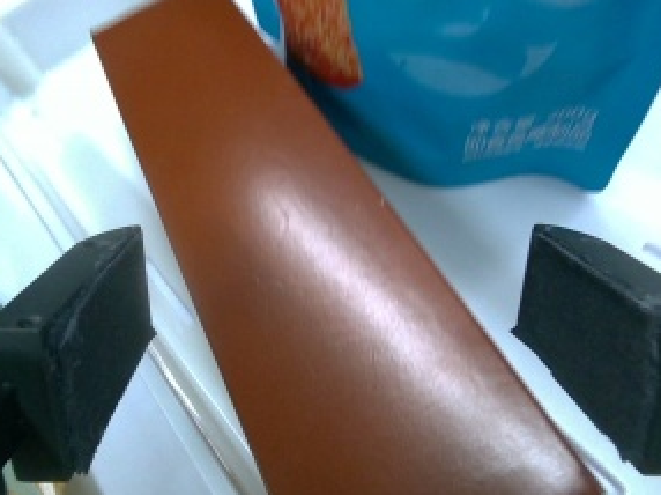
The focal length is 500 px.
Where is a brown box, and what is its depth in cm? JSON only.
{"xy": [338, 299], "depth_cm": 10.4}
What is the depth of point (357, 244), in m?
0.110
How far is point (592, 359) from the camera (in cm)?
7.9
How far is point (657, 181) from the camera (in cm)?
16.2
